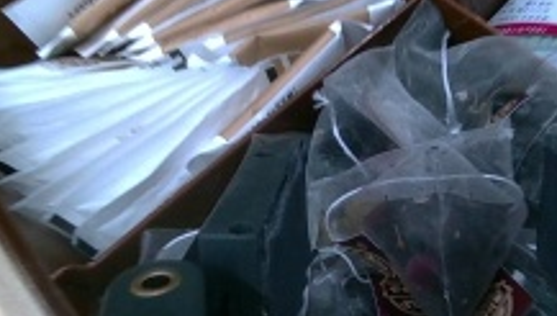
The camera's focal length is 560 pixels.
What depth would a depth sensor at the camera report for the spot at (186, 196)?
=> approx. 5.7 inches
the depth at the spot at (535, 44)?
=> approx. 5.7 inches
How far does the camera sit from the spot at (509, 14)?
=> approx. 7.1 inches
From this vantage point, how far off is the spot at (273, 37)?
=> approx. 6.3 inches
how far away is the spot at (114, 304) from the camera in this shot
=> approx. 2.6 inches
Which lies at a shorter distance from the camera: the spot at (406, 199) or the spot at (517, 34)?
=> the spot at (406, 199)
